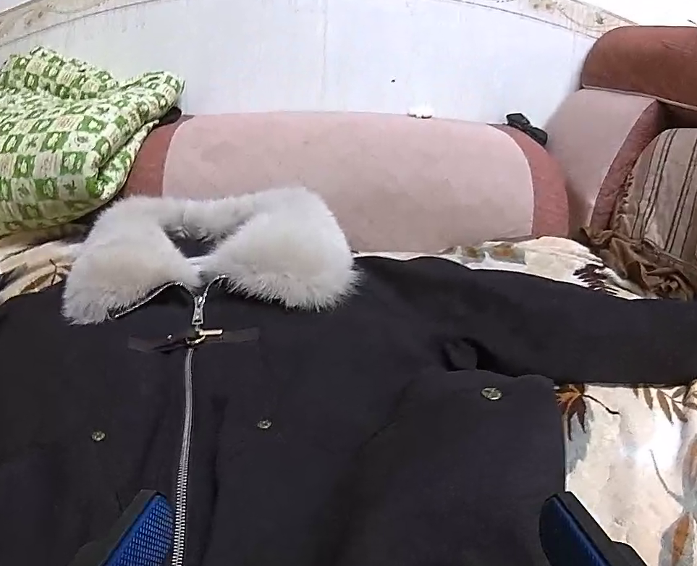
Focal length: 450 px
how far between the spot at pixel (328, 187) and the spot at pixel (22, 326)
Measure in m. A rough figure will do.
0.48 meters
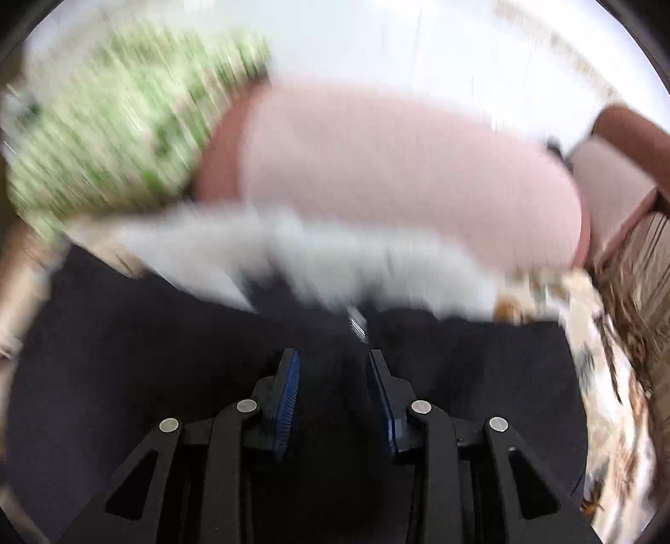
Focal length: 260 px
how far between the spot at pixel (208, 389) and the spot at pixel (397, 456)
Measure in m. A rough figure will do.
0.09 meters
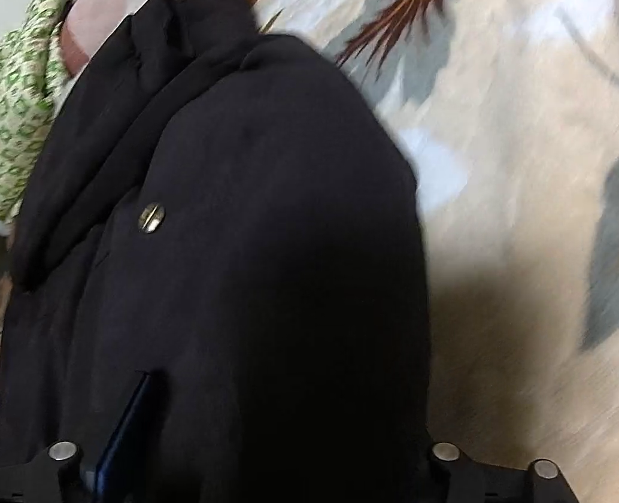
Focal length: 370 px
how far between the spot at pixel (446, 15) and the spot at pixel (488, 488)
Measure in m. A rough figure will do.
0.20 meters
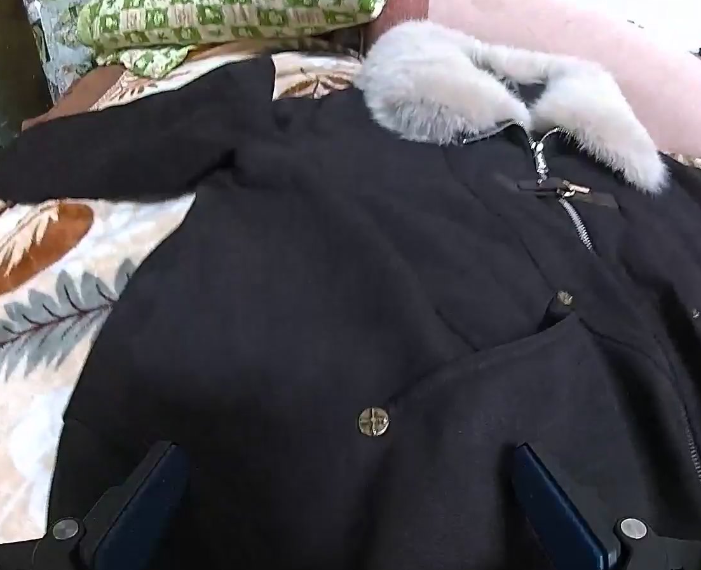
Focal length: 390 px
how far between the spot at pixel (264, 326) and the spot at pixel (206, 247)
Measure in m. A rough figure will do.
0.06 meters
